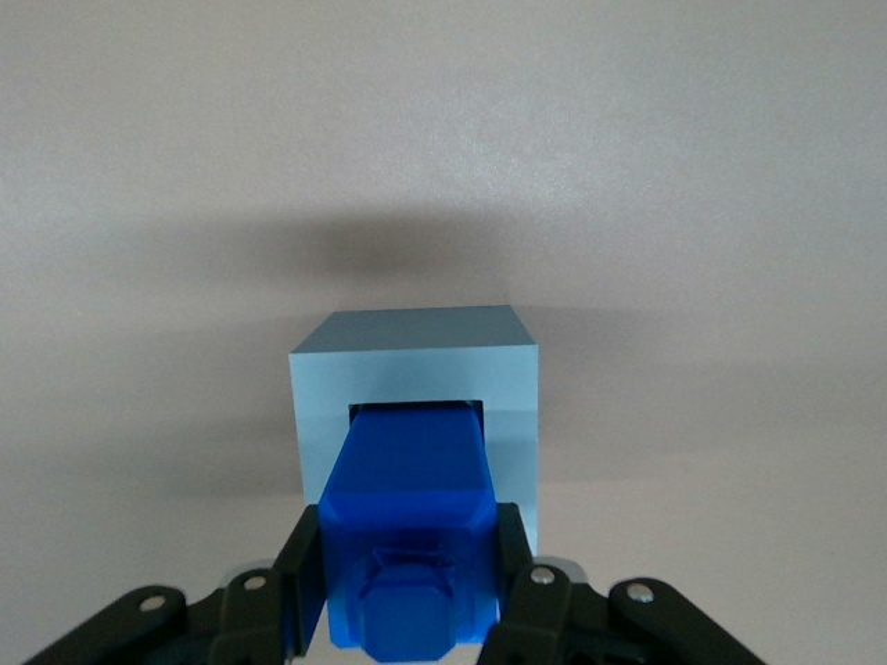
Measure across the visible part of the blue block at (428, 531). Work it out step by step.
Actual size ≈ 4.4 cm
Opposite edges: (322, 533), (497, 530)
Size in the image = √((497 − 322)² + (533 − 530)²) = 175 px
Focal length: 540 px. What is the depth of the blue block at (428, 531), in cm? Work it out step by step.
Distance = focal length × actual size ÷ size in the image = 540 × 4.4 ÷ 175 = 13.6 cm
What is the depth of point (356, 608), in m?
0.133
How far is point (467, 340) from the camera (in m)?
0.201
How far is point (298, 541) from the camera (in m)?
0.127
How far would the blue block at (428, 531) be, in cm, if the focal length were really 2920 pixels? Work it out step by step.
Distance = focal length × actual size ÷ size in the image = 2920 × 4.4 ÷ 175 = 73.4 cm
